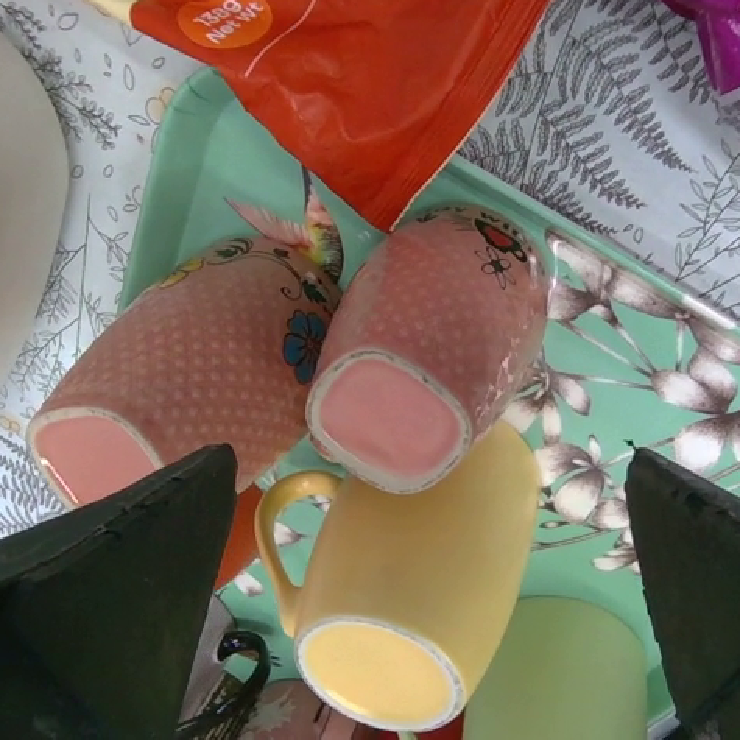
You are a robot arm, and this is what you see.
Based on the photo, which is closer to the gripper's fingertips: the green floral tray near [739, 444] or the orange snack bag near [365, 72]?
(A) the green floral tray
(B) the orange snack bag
(B) the orange snack bag
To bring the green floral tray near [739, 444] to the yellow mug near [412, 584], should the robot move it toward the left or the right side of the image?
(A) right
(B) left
(B) left
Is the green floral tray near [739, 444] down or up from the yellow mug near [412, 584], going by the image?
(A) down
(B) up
(B) up
